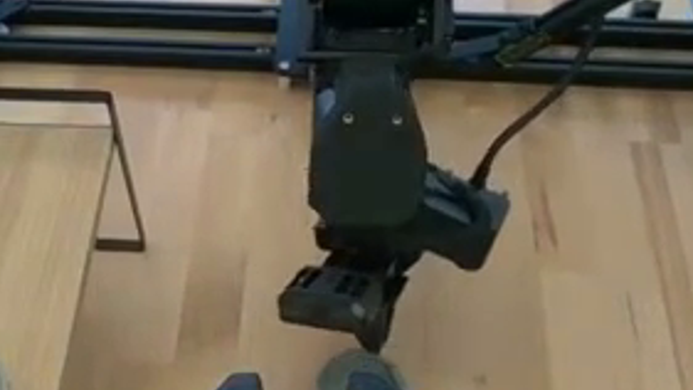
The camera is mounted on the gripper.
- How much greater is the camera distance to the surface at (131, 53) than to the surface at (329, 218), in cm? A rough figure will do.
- About 37 centimetres
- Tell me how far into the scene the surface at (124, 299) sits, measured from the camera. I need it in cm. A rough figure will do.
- About 63 centimetres
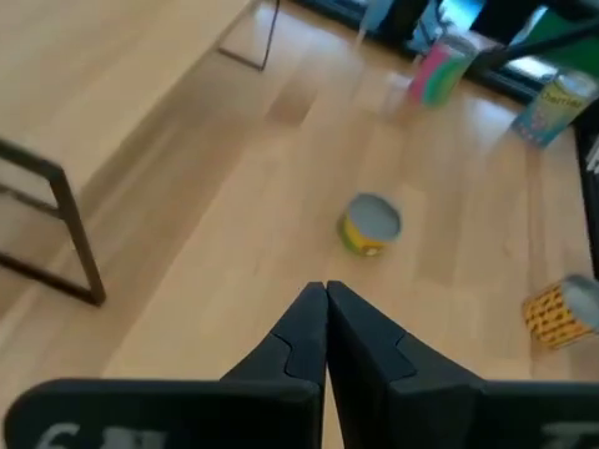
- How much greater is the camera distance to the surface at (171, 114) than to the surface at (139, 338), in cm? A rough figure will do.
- About 15 centimetres
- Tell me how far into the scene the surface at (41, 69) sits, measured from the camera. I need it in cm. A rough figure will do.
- About 28 centimetres
